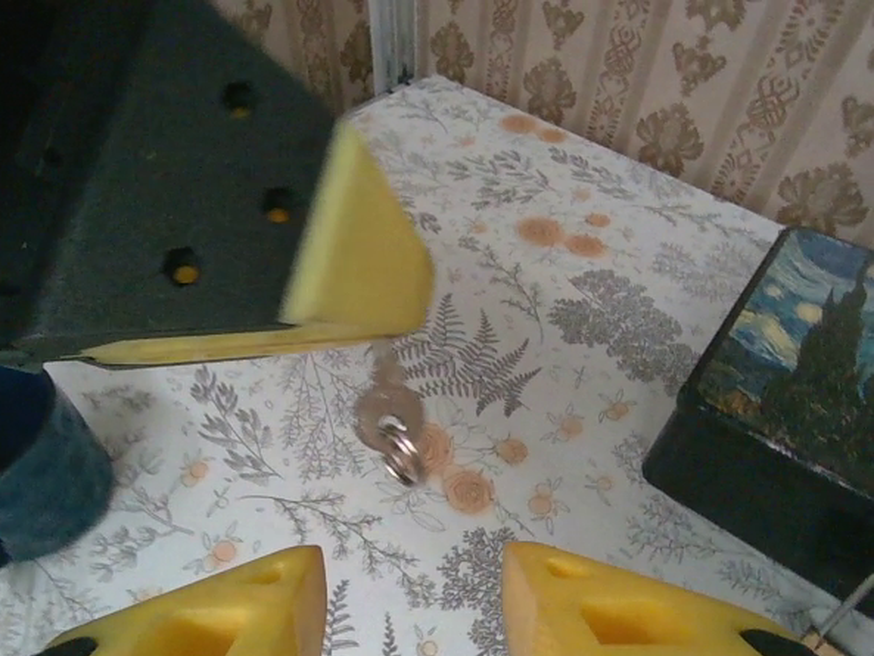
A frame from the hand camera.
Does the dark blue mug lie on the left-hand or right-hand side of the gripper?
left
From the tips of the fingers, how far forward along the approach axis is the dark blue mug? Use centimetres. Number only.
15.3
